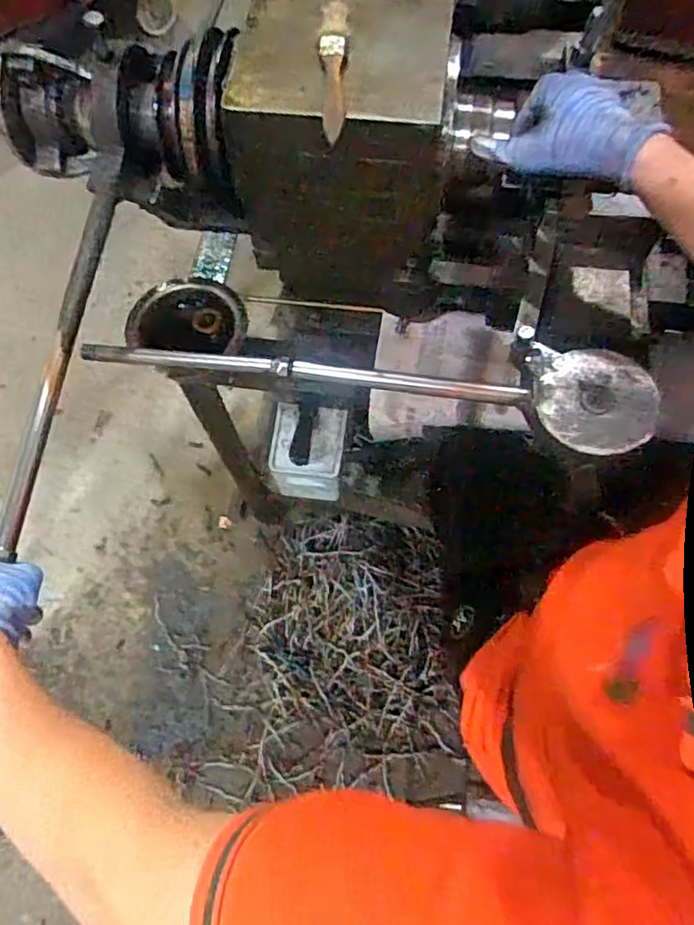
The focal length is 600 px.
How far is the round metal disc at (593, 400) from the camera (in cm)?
50.2
